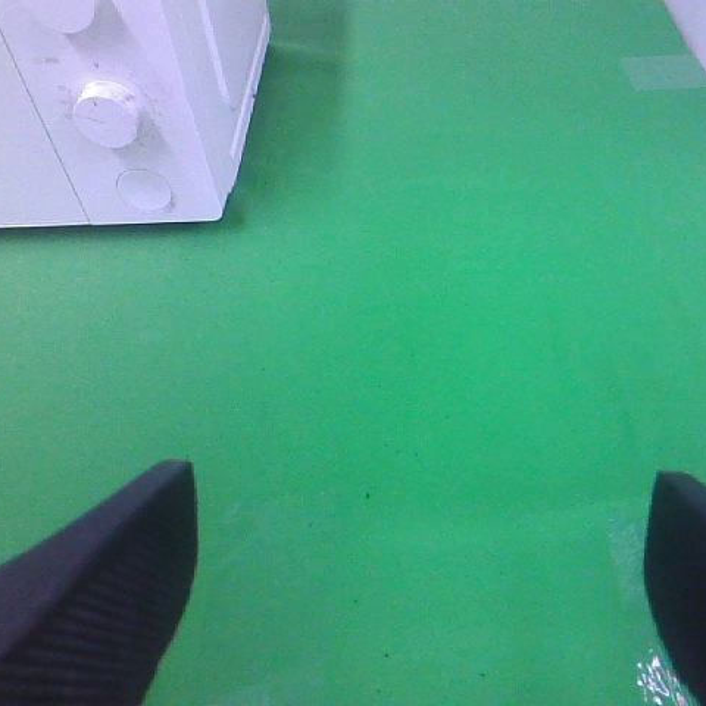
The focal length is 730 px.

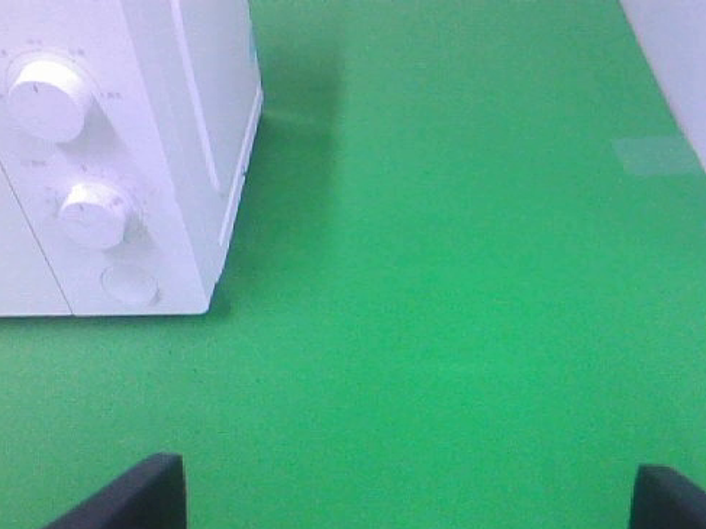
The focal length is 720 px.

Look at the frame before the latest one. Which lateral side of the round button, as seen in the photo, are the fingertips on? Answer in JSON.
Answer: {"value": "right"}
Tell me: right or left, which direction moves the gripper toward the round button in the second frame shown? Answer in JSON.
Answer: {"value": "left"}
